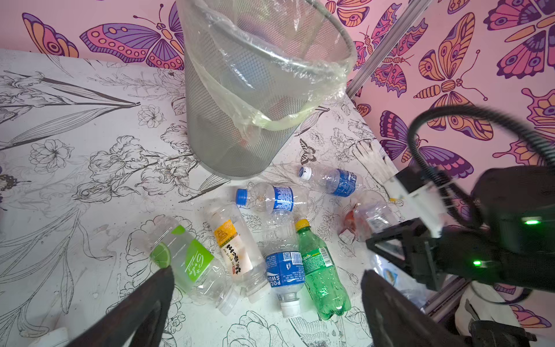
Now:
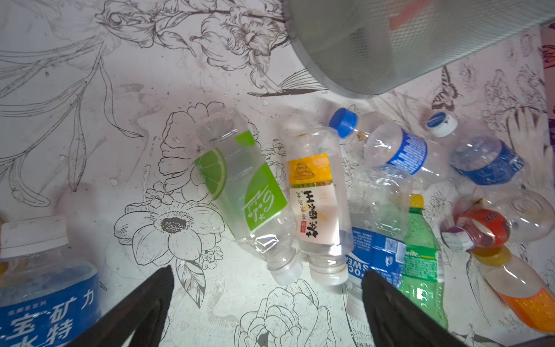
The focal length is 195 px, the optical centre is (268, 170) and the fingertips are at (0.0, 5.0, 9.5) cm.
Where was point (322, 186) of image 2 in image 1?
[233, 238]
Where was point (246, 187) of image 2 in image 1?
[184, 257]
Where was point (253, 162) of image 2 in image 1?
[185, 241]
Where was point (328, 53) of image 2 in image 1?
[220, 164]
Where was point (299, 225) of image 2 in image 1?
[231, 269]
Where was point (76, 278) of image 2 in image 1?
out of view
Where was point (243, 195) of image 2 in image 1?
[184, 263]
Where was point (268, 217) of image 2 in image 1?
[203, 270]
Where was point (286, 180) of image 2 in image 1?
[217, 245]
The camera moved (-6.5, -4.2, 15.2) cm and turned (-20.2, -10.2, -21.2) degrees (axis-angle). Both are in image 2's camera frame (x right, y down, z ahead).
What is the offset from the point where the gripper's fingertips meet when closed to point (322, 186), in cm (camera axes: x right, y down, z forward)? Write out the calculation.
Match in image 1: (233, 238)
Lens distortion: small
Corrected for the turn = (233, 238) rotated by (20.2, 10.2, 21.2) degrees = (260, 158)
Parallax in x = 260 - 322 = -62 px
Pixels from centre = 260 - 268 = -8 px
Depth = (focal length * move right - pixels from centre * move ahead) / parallax = (195 * (-6.5) - (-8) * 15.2) / (-62) = (-1267.5 - (-121.6)) / (-62) = -1145.9 / (-62) = 18.5 cm
Right of the camera = (x - centre x) * depth / focal length = (322 - 268) * 18.5 / 195 = 5.1 cm
Down from the camera = (y - centre y) * depth / focal length = (186 - 170) * 18.5 / 195 = 1.5 cm
From the fingertips = (right, down, depth) - fingertips = (5.1, 1.5, 18.5) - (0.0, 5.0, 9.5) = (5.1, -3.5, 9.0) cm
Is that point where the fingertips would close? no
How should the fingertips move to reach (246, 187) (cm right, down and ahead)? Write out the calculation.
Match in image 1: (184, 257)
Lens distortion: small, but non-square pixels can throw off triangulation
Depth by eye: about 16.5 cm
Right of the camera = (x - centre x) * depth / focal length = (246 - 268) * 16.5 / 195 = -1.9 cm
Down from the camera = (y - centre y) * depth / focal length = (187 - 170) * 16.5 / 195 = 1.4 cm
From the fingertips = (right, down, depth) - fingertips = (-1.9, 1.4, 16.5) - (0.0, 5.0, 9.5) = (-1.9, -3.6, 7.0) cm
Is that point where the fingertips would close? no
